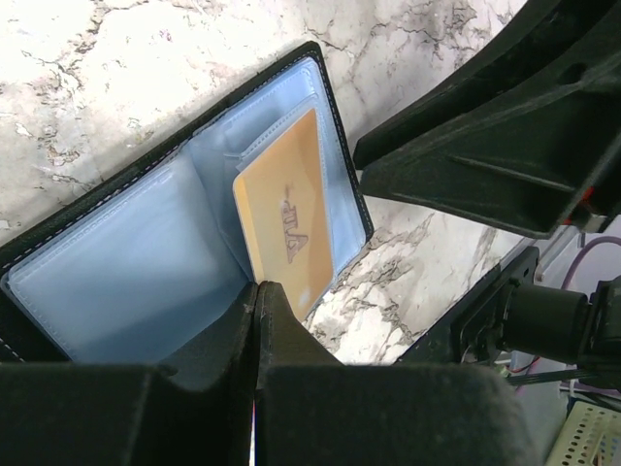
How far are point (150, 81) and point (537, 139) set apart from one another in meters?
0.142

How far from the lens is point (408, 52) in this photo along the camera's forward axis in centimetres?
24.6

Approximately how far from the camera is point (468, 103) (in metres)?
0.184

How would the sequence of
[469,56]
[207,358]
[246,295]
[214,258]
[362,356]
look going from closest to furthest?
[207,358], [246,295], [214,258], [362,356], [469,56]

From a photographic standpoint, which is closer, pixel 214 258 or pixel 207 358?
pixel 207 358

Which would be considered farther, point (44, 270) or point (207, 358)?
point (44, 270)

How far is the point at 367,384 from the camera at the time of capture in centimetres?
3.3

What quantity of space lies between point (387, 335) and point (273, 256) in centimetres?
14.3

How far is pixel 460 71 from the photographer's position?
0.185m

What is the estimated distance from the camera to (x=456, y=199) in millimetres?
182

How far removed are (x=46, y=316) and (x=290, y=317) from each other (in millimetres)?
62

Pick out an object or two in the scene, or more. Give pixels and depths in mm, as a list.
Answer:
- gold-tan card [287, 214]: 149 mm

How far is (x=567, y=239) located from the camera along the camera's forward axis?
1.854 feet

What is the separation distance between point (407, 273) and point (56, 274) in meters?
0.212

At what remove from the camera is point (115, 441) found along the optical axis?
0.029 m

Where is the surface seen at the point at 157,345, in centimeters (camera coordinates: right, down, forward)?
(-4.8, 3.5, 12.7)

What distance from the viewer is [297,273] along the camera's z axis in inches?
6.59

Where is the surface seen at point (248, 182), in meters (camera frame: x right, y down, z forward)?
(-0.018, -0.015, 0.123)
